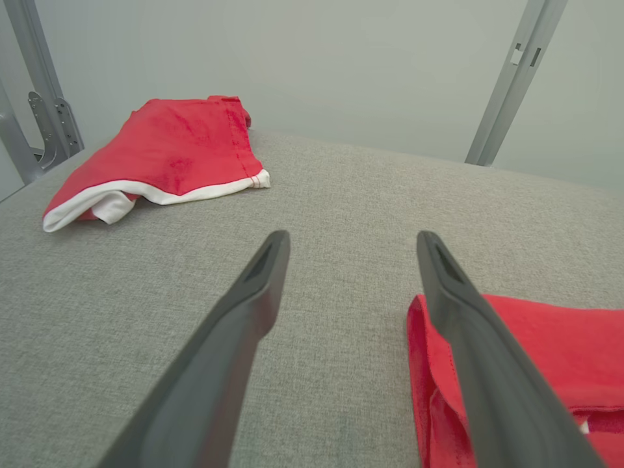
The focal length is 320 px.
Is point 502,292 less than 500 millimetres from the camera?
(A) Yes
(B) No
(A)
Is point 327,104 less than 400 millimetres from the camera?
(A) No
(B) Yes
(A)
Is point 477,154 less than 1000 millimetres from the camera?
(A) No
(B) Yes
(B)
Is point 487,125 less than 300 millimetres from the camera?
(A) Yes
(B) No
(B)
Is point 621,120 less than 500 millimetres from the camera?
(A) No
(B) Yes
(A)
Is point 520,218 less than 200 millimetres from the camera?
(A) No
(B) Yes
(A)
